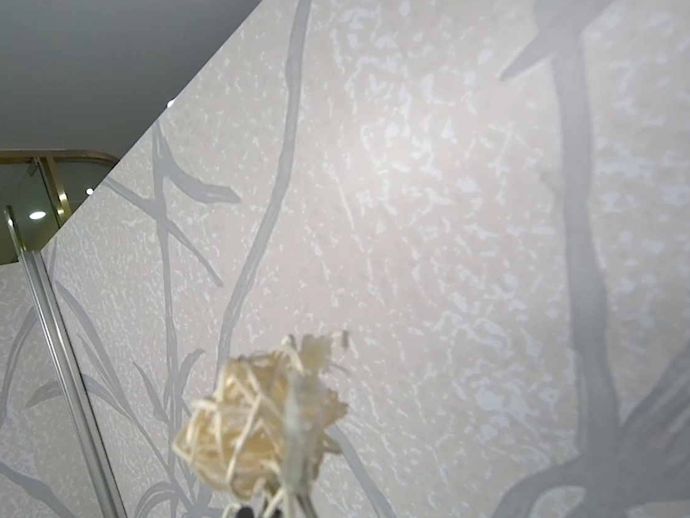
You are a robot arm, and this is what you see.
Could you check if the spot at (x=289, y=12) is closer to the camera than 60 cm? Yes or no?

yes

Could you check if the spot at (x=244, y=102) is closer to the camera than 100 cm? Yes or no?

yes

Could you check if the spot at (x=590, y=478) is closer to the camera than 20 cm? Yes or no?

no

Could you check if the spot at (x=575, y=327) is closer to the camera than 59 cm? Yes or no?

yes

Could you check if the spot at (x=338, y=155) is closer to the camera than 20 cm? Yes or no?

no

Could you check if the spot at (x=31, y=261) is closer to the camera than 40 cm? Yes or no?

no

